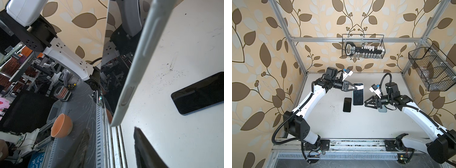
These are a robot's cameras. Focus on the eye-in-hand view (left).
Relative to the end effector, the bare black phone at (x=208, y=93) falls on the right.
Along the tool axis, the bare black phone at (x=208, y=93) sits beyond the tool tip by 16 centimetres.
